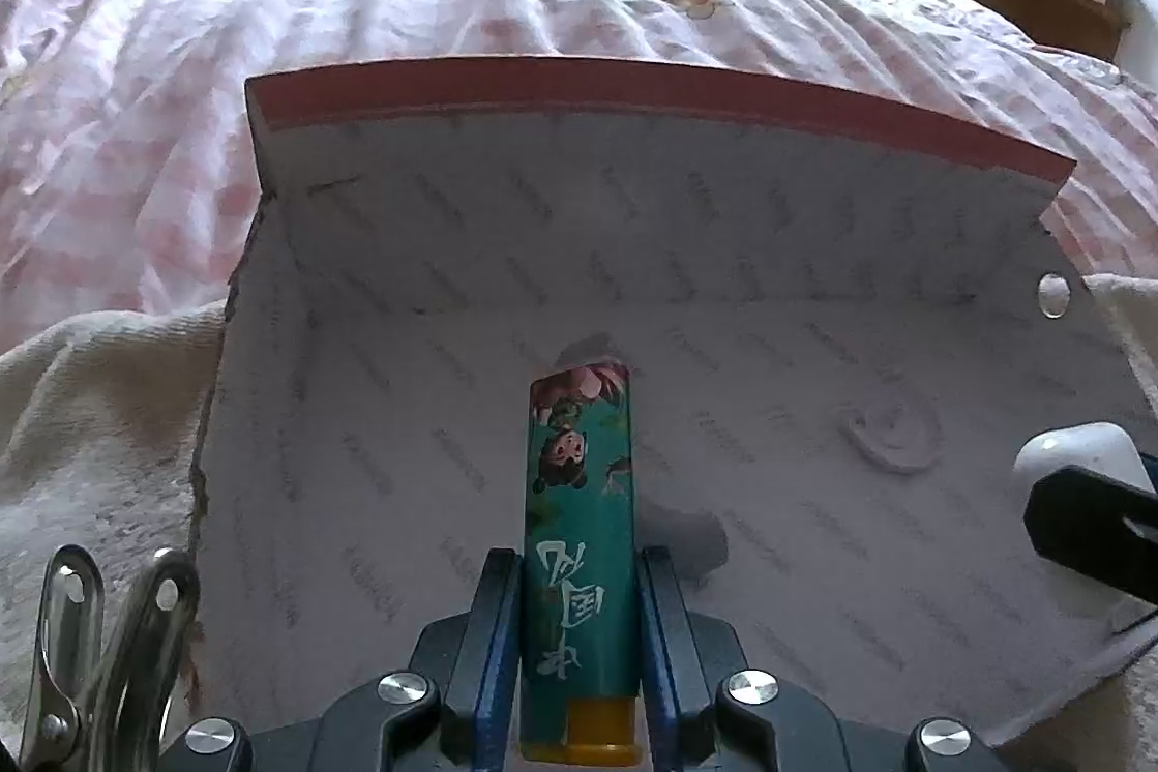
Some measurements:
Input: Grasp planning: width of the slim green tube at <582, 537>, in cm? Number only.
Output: 2.1
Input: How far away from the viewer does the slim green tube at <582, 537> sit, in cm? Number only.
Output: 11.5
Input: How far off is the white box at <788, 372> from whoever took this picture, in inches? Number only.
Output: 8.3
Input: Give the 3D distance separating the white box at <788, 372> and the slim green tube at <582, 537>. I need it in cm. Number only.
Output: 12.4
